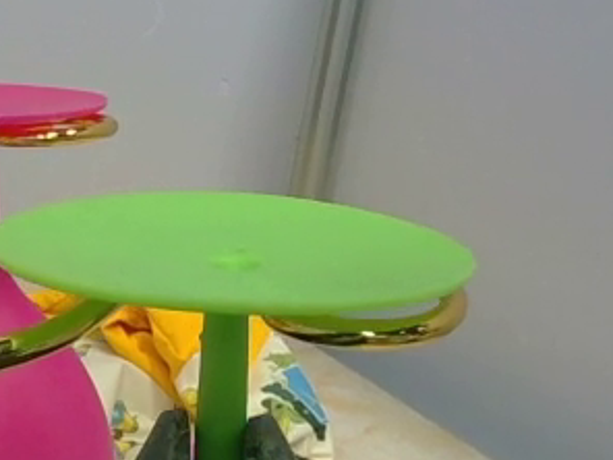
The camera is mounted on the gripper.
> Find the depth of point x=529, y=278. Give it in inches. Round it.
26 in.
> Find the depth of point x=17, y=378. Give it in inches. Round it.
9 in.
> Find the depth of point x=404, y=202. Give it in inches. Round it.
29 in.
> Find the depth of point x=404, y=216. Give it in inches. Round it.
29 in.
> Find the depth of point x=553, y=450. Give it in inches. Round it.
25 in.
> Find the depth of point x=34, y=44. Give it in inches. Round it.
23 in.
